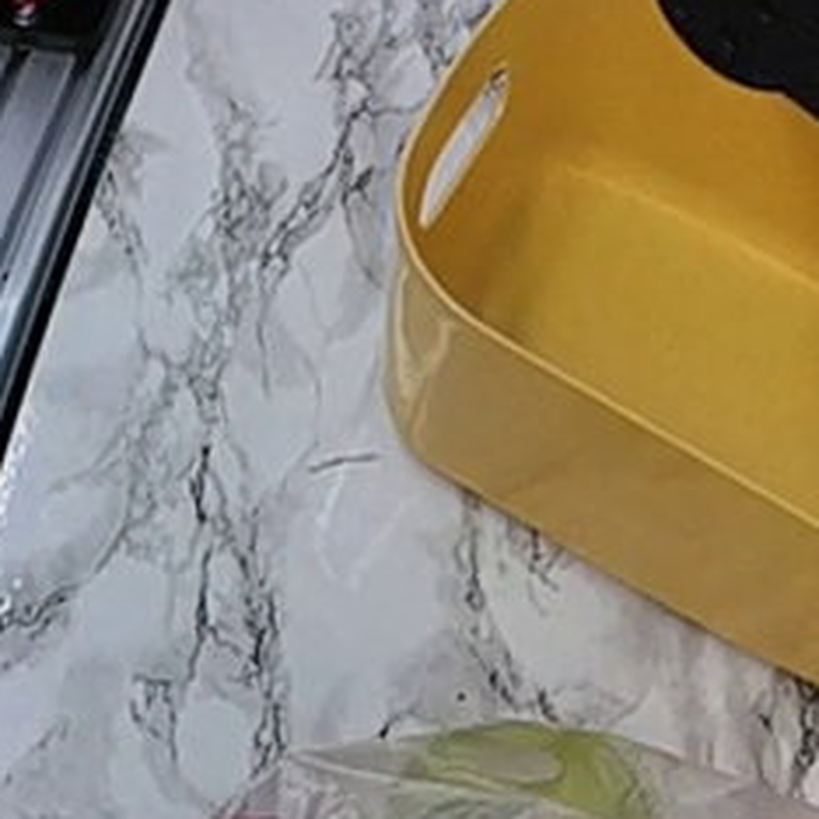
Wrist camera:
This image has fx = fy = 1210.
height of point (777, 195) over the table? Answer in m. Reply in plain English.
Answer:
Point (777, 195) is 0.038 m above the table.
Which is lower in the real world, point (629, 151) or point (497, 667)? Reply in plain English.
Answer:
Of point (629, 151) and point (497, 667), point (497, 667) is lower.
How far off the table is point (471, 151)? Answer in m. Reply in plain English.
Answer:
Point (471, 151) is 0.051 m above the table.
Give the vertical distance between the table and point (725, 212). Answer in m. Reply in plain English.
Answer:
Measured up from the table, point (725, 212) is at 0.019 m.
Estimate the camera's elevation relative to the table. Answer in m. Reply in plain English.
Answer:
The lens's height over the table is 0.393 m.
